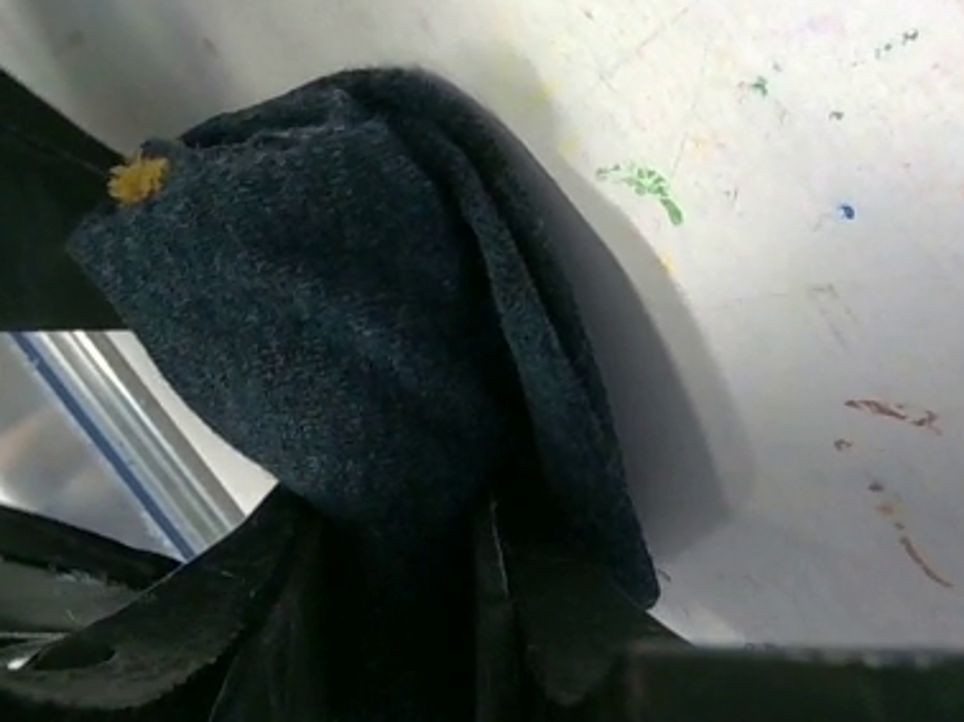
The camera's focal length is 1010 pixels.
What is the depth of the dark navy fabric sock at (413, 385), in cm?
11.6
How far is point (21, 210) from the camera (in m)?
0.163
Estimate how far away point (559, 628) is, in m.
0.080
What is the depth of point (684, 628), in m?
0.145
